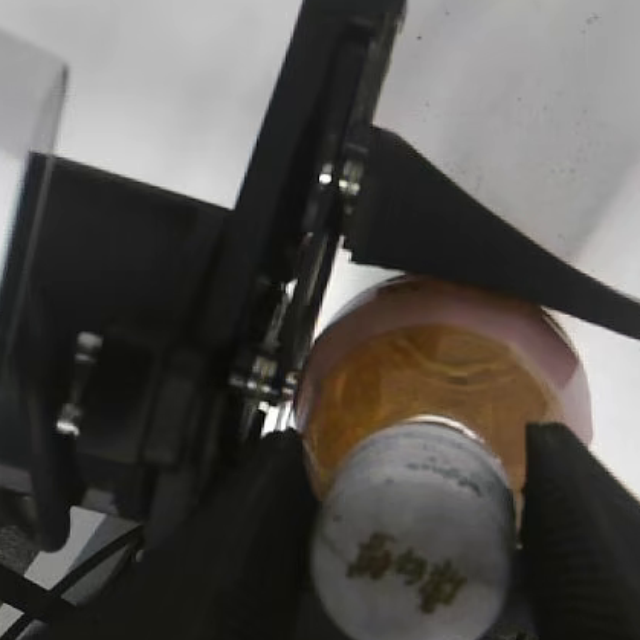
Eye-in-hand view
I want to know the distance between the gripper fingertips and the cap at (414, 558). 1.9 centimetres
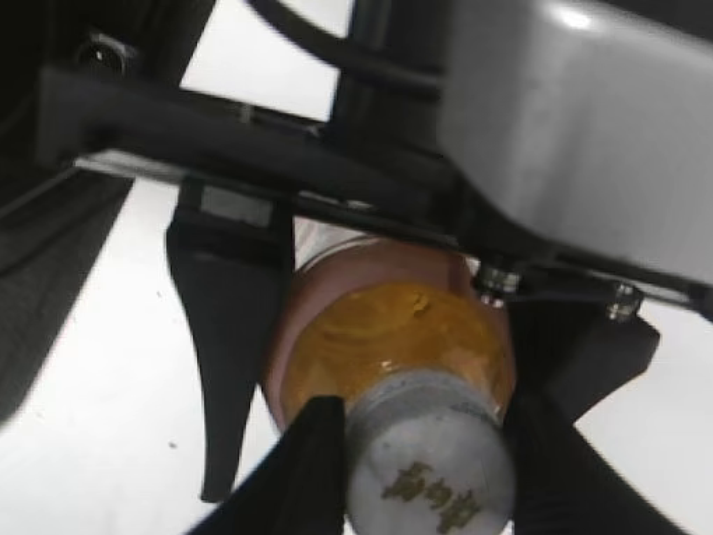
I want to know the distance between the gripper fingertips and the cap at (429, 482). 1.5 centimetres
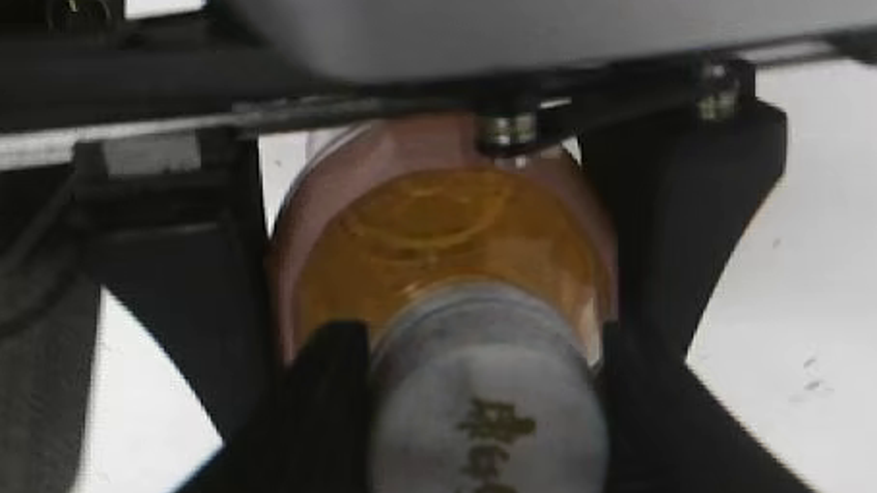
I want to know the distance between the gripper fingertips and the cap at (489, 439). 1.7 centimetres
